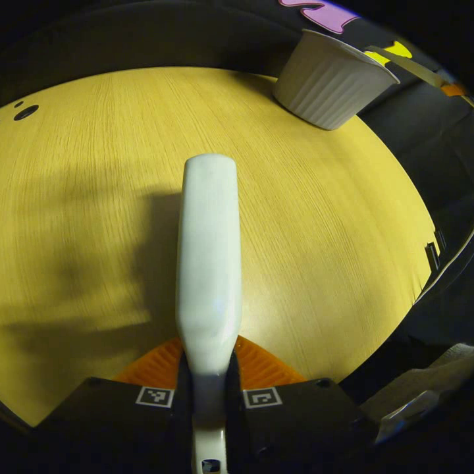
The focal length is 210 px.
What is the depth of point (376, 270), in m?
0.249
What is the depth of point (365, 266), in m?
0.245
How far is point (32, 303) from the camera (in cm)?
14.4
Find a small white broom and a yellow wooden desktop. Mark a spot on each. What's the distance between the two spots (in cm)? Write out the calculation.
Small white broom: at (209, 250), depth ≈ 11.1 cm
Yellow wooden desktop: at (49, 197), depth ≈ 17.6 cm
Gap across the image ≈ 18.1 cm
Depth gap = 17.6 − 11.1 = 6.5 cm
Total distance = √(gap across the image² + depth gap²) = √(18.1² + 6.5²) = 19.2 cm
